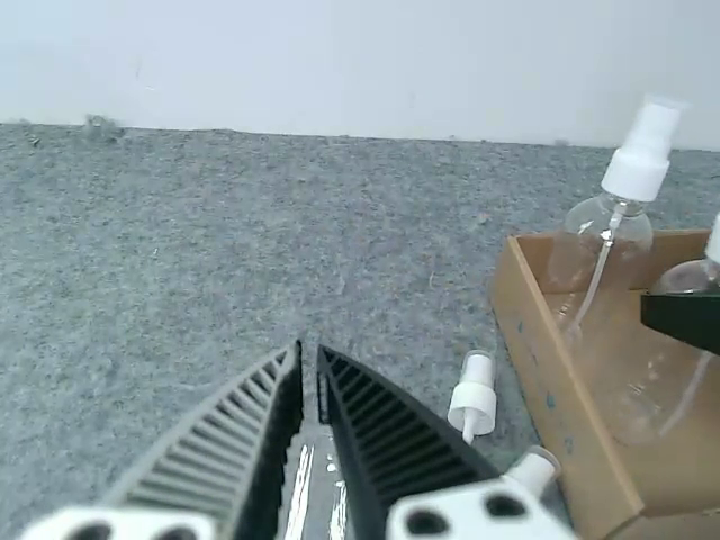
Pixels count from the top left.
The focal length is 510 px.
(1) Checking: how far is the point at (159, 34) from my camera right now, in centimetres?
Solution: The z-distance from the camera to the point at (159, 34) is 50.7 centimetres.
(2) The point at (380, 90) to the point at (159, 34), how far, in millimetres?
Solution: The distance separating the point at (380, 90) and the point at (159, 34) is roughly 230 millimetres.
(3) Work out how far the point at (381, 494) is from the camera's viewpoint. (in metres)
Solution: The point at (381, 494) appears at a camera distance of 0.084 metres.
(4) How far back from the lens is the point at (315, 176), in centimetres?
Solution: In this image, the depth of the point at (315, 176) is roughly 48.0 centimetres.
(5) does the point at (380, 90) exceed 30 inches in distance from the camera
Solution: No.
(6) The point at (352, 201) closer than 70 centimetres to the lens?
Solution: Yes.
